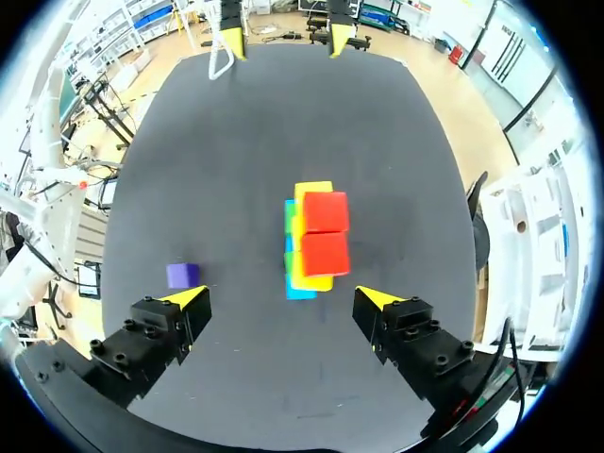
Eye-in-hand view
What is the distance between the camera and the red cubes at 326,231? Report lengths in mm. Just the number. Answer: 136
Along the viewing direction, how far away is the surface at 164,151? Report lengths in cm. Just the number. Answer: 29.2
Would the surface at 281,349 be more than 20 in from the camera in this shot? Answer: No
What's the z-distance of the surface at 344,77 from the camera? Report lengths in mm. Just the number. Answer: 344
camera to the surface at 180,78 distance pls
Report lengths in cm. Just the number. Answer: 35.6
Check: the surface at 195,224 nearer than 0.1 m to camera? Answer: No
